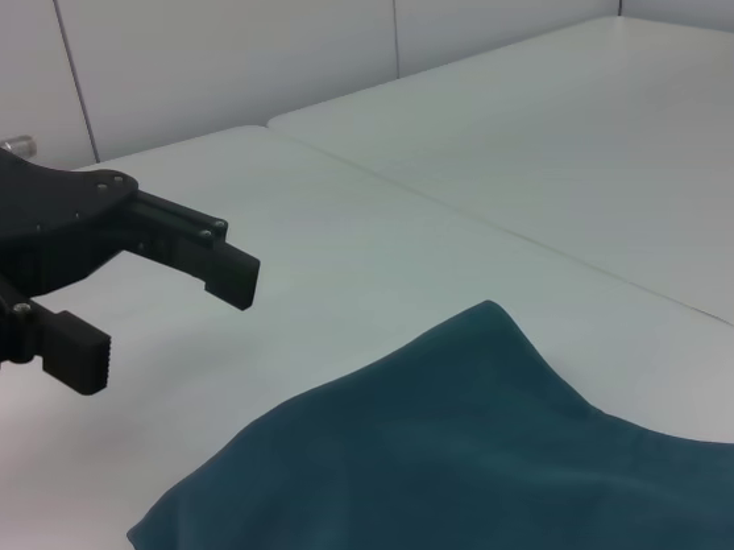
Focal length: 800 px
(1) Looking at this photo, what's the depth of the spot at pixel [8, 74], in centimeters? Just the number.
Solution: 75.6
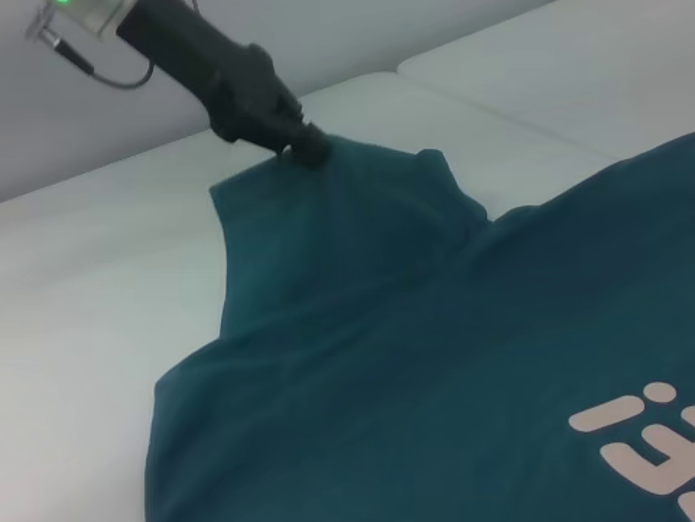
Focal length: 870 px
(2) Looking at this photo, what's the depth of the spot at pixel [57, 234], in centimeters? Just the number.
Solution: 69.1
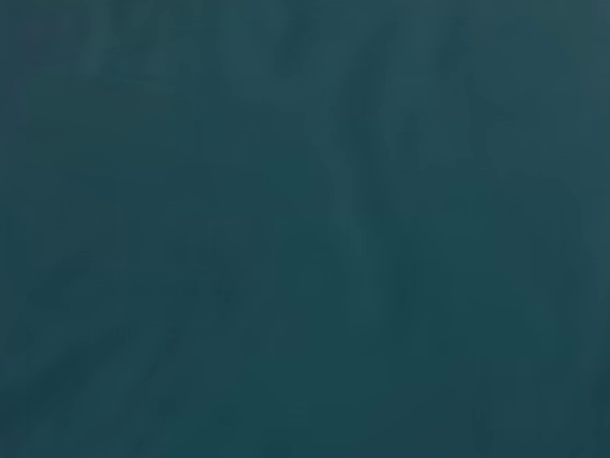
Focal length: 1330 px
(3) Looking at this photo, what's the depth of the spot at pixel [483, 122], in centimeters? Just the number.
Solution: 48.2
